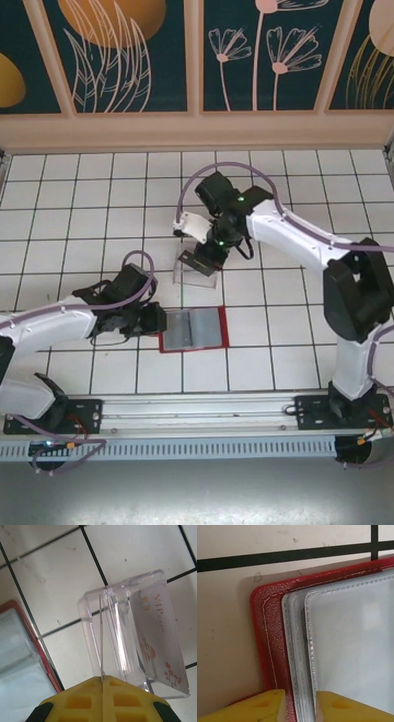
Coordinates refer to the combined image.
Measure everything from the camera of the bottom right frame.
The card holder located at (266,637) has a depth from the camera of 98 millimeters.
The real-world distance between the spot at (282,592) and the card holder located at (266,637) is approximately 17 millimeters.
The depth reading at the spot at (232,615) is 93 millimeters.
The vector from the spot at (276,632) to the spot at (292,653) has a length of 10 millimeters.
